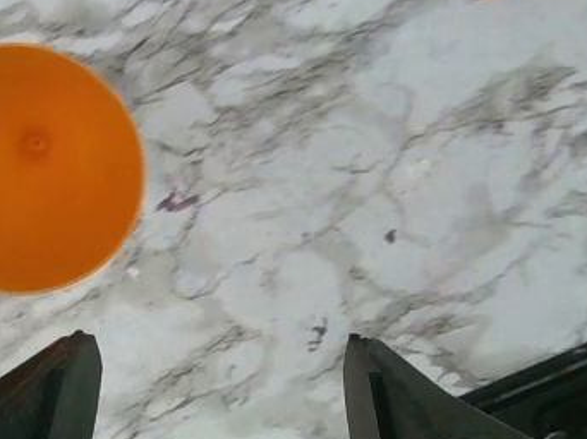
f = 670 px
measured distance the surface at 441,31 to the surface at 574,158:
5.5 inches
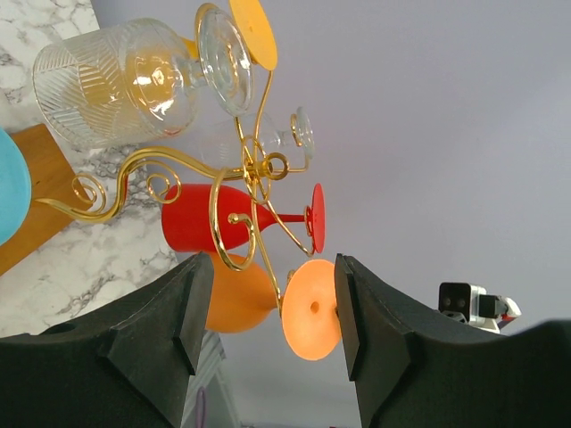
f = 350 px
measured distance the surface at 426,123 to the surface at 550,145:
6.4 inches
